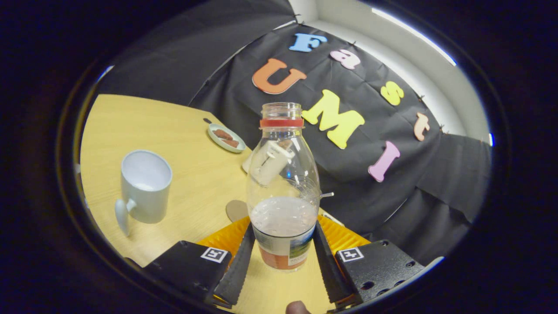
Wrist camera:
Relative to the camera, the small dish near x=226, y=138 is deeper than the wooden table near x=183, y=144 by 0.22 m.
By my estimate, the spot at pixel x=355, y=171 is 0.77 m from the camera.
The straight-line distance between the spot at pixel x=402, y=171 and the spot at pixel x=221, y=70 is 1.59 m.
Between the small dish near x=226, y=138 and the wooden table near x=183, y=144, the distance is 0.24 m.
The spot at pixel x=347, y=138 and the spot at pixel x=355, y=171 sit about 0.23 m from each other.
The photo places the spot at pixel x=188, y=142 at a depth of 0.42 m.
